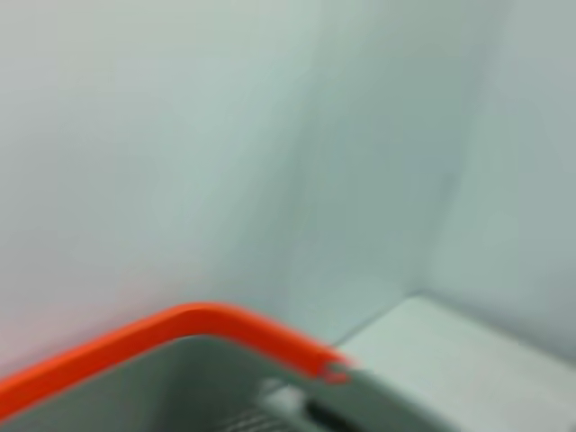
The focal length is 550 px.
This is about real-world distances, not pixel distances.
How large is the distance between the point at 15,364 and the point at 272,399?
0.595 ft

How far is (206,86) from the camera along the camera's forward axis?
1.283 ft

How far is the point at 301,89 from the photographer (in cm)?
47.2

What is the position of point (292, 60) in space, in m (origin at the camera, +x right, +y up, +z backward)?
(0.008, 0.130, -0.449)

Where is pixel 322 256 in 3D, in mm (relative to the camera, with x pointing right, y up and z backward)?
(45, -40, -602)

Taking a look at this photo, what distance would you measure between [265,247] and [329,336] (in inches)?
8.62

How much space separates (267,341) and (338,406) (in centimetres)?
6.8

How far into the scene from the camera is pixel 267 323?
40.5 centimetres

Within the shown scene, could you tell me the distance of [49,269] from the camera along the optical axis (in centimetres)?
34.8

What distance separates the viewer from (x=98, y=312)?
15.29 inches

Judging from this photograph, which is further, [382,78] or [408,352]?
[408,352]

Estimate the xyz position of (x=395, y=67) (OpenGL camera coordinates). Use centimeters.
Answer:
(11.8, 15.9, -57.4)

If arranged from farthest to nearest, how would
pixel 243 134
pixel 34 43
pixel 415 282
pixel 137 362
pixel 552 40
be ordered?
pixel 415 282 > pixel 552 40 > pixel 243 134 > pixel 137 362 > pixel 34 43

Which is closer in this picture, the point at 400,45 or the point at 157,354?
the point at 157,354

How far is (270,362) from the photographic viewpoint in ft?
1.337

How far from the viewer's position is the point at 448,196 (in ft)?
2.690

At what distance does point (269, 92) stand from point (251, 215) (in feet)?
0.355

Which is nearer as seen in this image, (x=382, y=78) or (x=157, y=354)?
(x=157, y=354)

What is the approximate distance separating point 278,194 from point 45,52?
9.74 inches

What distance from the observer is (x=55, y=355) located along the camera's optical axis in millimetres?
371

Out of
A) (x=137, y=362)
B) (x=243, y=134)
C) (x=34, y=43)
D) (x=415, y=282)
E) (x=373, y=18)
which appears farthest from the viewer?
(x=415, y=282)

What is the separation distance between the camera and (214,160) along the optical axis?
0.424 metres

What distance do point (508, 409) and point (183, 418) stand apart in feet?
1.320
